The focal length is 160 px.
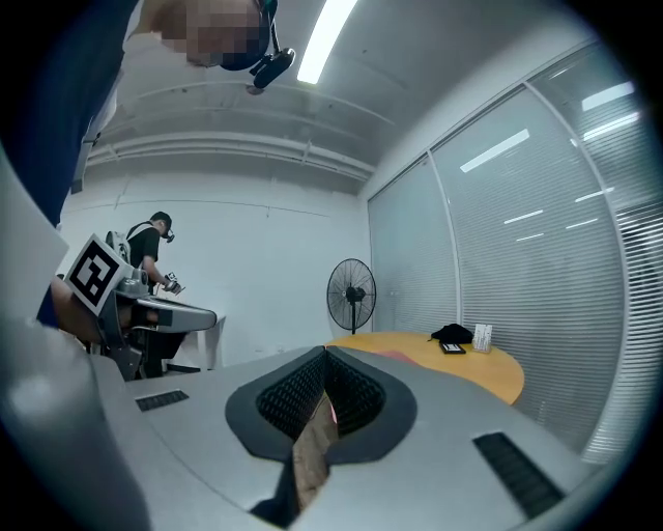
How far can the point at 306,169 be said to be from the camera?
2.051m

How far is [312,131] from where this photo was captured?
1.825 meters

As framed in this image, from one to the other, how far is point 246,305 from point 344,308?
3.454 feet

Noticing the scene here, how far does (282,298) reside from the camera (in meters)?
1.684

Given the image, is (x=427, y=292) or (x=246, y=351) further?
(x=246, y=351)

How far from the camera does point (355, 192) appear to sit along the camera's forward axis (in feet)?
7.526

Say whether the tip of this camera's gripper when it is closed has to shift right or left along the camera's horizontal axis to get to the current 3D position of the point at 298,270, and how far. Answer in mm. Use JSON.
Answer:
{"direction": "left", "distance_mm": 364}

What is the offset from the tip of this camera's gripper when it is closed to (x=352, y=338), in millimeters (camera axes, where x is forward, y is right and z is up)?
(858, 150, -400)

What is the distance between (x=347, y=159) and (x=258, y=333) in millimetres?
2285

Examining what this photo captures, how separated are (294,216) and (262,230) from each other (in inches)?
17.22

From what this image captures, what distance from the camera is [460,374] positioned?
398mm

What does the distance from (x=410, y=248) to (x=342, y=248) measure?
2.978 ft

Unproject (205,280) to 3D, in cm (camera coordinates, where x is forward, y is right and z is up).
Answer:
(141.4, -133.6, -12.4)

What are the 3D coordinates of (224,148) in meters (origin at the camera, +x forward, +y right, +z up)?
(1.337, -1.228, 1.386)

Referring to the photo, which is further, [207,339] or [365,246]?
[365,246]

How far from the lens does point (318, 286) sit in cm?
185.3

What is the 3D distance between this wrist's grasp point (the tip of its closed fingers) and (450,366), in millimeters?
695

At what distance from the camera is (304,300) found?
176.9 cm

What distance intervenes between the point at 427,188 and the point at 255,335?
7.303ft

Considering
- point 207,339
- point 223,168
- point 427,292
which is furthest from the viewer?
point 223,168

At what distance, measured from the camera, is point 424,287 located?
3.949ft

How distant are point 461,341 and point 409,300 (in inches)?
25.69

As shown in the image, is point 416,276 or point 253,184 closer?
point 416,276

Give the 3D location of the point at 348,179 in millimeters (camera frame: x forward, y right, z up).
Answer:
(2295, 284, 1418)

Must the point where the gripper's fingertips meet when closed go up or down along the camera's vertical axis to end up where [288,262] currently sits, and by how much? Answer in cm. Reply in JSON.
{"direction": "up", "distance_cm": 12.2}

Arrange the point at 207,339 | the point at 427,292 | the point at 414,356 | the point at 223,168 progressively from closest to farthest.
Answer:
the point at 414,356 < the point at 427,292 < the point at 207,339 < the point at 223,168

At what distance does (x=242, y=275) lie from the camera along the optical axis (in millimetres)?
1570
